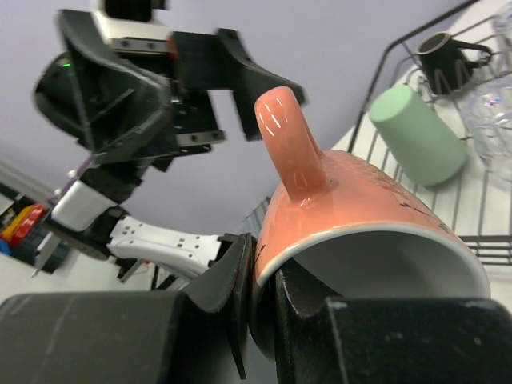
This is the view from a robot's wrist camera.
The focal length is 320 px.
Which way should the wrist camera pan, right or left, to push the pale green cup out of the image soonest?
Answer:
Left.
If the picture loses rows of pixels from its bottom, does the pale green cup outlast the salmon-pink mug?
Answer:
Yes.
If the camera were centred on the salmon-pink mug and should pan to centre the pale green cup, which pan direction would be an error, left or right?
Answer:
Left.
